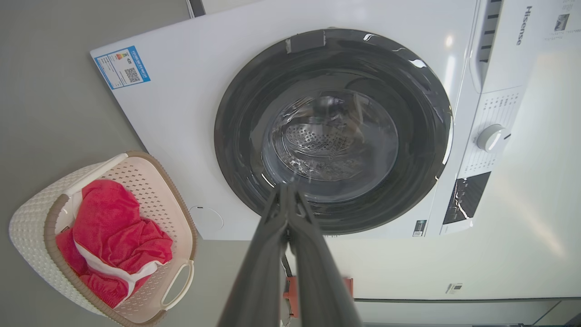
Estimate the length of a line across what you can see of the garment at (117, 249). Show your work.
Actual size ≈ 19.4 cm
Edges: (80, 205), (144, 281)
Size in the image = sqrt((144 - 80)^2 + (281 - 205)^2) = 99 px
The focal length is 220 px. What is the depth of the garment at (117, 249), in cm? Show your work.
Distance from the camera = focal length * actual size / size in the image = 220 * 19.4 / 99 = 43.1 cm
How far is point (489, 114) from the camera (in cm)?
44.0
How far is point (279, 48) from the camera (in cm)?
37.8
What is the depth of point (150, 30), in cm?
43.3
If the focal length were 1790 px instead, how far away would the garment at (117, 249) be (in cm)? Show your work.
Distance from the camera = focal length * actual size / size in the image = 1790 * 19.4 / 99 = 350.8 cm
